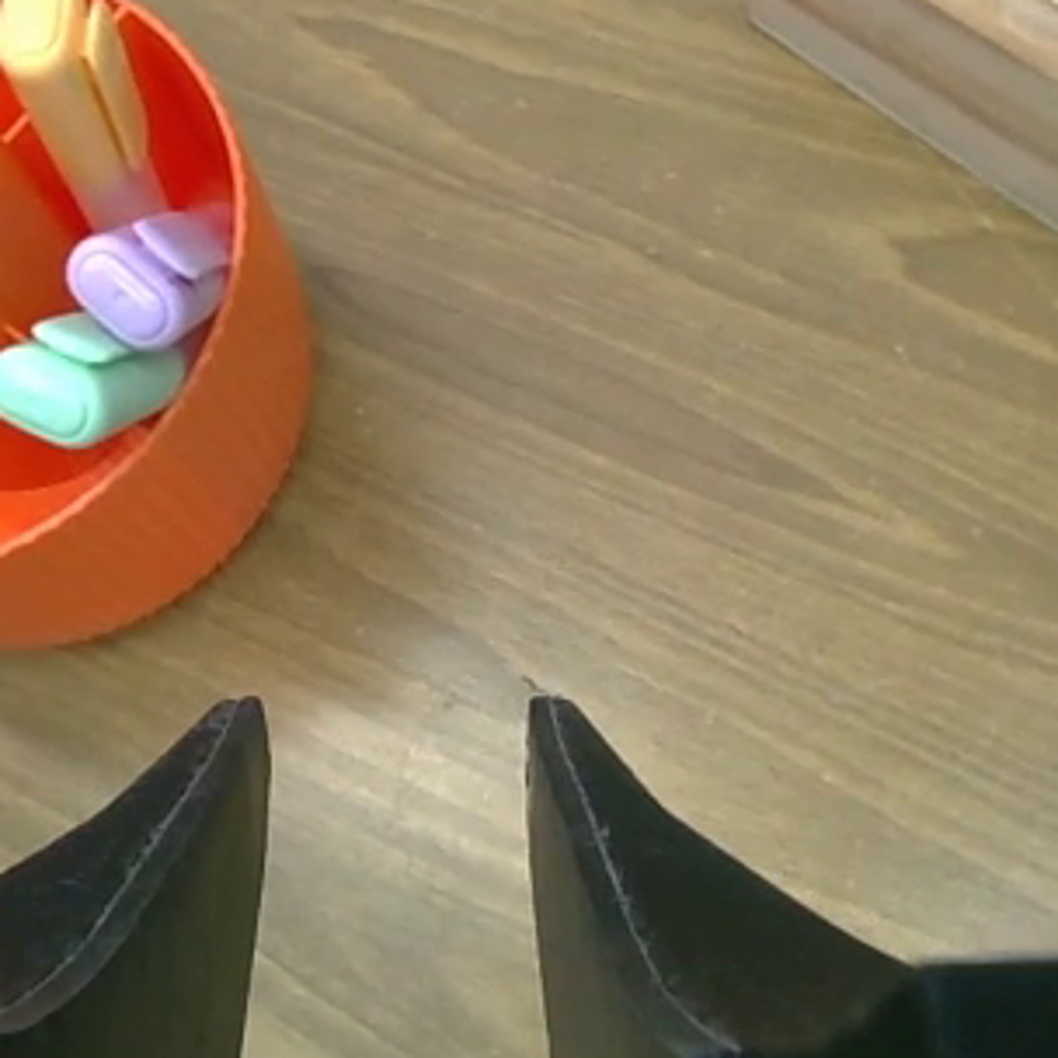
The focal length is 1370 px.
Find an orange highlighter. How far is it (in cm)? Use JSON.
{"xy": [64, 57], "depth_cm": 24.3}
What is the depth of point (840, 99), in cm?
37.2
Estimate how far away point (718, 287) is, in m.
0.361
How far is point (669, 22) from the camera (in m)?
0.390
